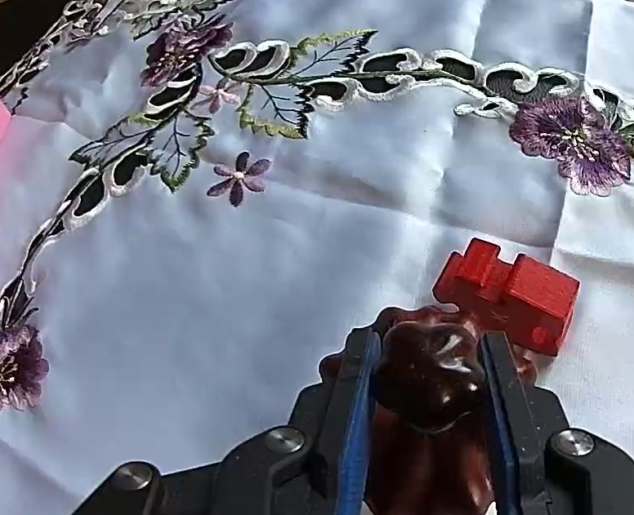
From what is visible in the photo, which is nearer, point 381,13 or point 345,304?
point 345,304

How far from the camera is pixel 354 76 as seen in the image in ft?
0.786

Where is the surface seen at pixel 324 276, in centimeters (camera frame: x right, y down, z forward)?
(0.3, 0.7, 18.4)

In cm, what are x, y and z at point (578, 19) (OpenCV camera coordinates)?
(14.6, -13.8, 23.6)

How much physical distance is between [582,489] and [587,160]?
0.166 meters

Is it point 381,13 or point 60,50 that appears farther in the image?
point 60,50

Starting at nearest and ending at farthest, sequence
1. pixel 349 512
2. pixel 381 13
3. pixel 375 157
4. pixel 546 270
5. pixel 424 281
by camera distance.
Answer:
pixel 349 512
pixel 546 270
pixel 424 281
pixel 375 157
pixel 381 13

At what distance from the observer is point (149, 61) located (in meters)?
0.289

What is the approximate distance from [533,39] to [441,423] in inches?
8.78

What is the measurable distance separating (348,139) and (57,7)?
1.170 feet

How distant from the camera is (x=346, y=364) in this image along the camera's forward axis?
10.6 cm

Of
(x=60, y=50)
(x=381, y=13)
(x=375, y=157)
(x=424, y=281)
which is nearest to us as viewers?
(x=424, y=281)

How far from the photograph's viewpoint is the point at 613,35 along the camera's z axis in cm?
22.6

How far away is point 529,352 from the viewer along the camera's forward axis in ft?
0.507

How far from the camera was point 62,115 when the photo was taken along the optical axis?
274mm

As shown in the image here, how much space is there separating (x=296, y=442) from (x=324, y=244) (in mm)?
115

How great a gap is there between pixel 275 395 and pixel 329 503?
0.094 meters

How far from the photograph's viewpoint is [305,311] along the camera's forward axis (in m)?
0.178

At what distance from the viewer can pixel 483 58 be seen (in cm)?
23.2

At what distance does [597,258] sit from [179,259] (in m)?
0.163

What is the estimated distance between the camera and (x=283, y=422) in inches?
6.25

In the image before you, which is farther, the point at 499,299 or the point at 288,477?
the point at 499,299

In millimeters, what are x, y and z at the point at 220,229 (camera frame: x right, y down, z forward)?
(-40, -11, 203)
